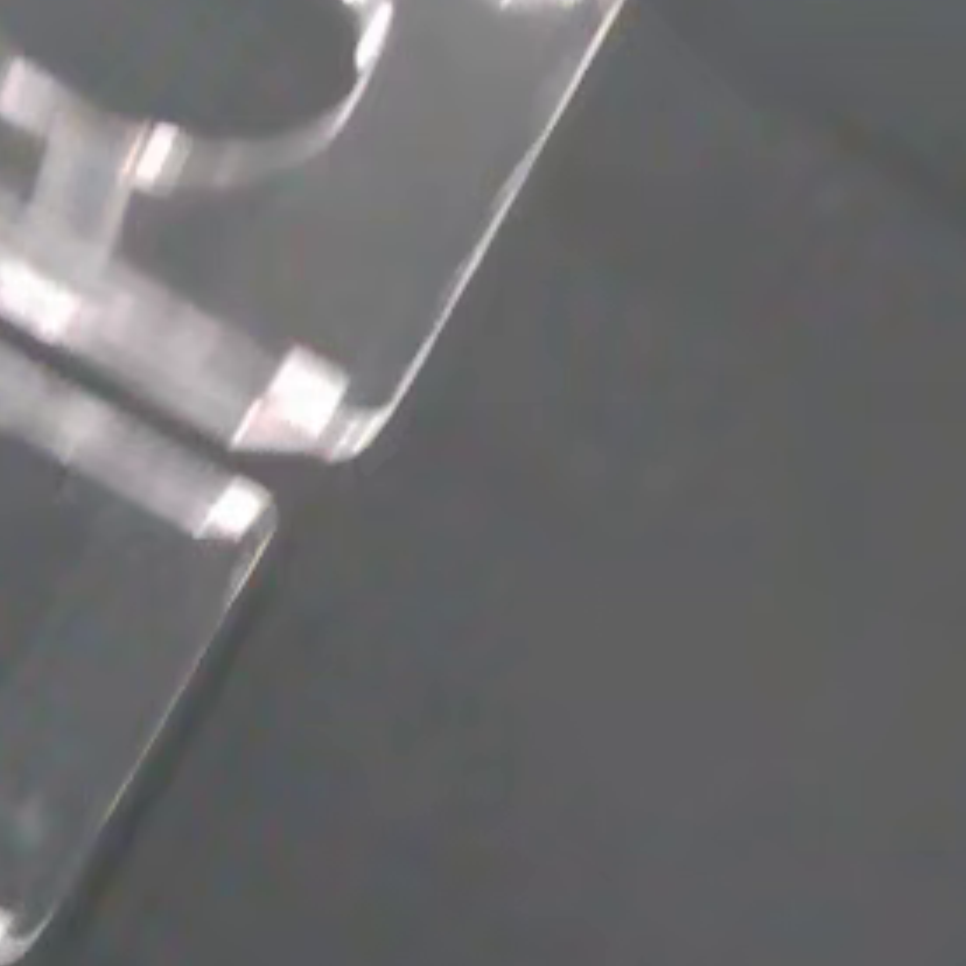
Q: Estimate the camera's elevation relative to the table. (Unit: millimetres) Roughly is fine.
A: 390
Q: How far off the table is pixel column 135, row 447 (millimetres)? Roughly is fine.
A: 0
